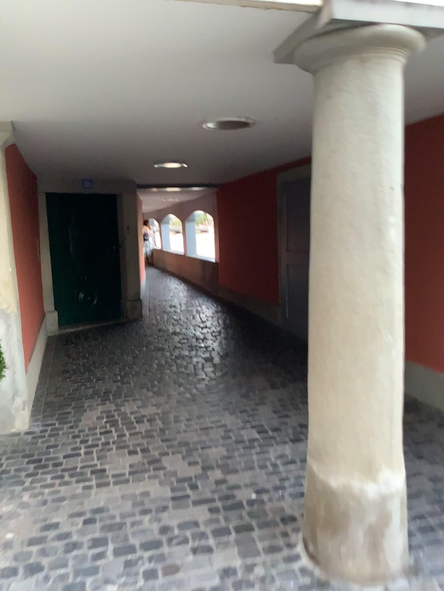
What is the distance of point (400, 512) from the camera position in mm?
2037

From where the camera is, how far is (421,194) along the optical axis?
3.86 meters

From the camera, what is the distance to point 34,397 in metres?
4.12

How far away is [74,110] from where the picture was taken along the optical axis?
292cm

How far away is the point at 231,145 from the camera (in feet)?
14.9

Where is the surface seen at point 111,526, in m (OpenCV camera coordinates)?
(-0.54, 1.16, 2.39)

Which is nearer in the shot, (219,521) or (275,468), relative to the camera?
(219,521)

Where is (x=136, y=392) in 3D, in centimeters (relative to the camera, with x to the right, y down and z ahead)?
(-73, 89, 422)

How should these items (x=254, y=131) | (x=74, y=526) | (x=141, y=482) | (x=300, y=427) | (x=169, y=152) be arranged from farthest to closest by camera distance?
(x=169, y=152), (x=254, y=131), (x=300, y=427), (x=141, y=482), (x=74, y=526)

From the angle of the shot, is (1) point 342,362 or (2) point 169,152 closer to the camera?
(1) point 342,362

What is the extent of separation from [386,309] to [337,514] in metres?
0.88

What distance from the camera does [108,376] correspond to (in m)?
4.68

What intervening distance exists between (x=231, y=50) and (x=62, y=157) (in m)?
2.89

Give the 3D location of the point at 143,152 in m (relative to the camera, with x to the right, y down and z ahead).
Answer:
(-0.74, -1.30, 4.65)

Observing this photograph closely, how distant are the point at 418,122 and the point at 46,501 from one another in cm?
360

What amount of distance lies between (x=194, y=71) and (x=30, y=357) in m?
2.76

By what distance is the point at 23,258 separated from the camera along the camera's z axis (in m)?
3.96

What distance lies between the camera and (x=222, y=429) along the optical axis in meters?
3.43

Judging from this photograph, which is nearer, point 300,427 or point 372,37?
point 372,37

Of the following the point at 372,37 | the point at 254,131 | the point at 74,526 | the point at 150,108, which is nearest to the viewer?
the point at 372,37

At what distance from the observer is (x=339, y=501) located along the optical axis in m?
2.02

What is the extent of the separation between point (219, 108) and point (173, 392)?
2.34 m

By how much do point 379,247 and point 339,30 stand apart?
2.59 ft
